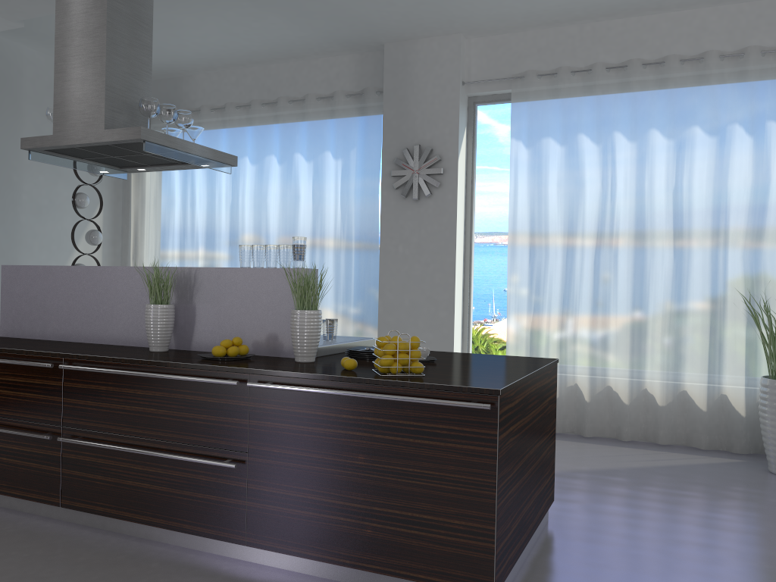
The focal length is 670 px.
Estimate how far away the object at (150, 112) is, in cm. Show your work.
Endpoints: (149, 97), (149, 128)
True span ≈ 18.9 cm
Span in pixels = 128 - 97 = 31 px
Depth = focal length × true span / span in pixels = 670 × 18.9 / 31 = 408.5 cm
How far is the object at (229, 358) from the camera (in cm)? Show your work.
Endpoints: (198, 355), (251, 357)
True span ≈ 25.7 cm
Span in pixels = √((251 - 198)² + (357 - 355)²) = 53 px
Depth = focal length × true span / span in pixels = 670 × 25.7 / 53 = 324.9 cm
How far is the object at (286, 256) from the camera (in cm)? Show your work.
Endpoints: (284, 244), (285, 267)
True span ≈ 12.0 cm
Span in pixels = √((285 - 284)² + (267 - 244)²) = 23 px
Depth = focal length × true span / span in pixels = 670 × 12.0 / 23 = 349.6 cm
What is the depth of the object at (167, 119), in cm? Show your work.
Endpoints: (173, 104), (165, 133)
True span ≈ 18.9 cm
Span in pixels = √((173 - 165)² + (133 - 104)²) = 30 px
Depth = focal length × true span / span in pixels = 670 × 18.9 / 30 = 422.1 cm
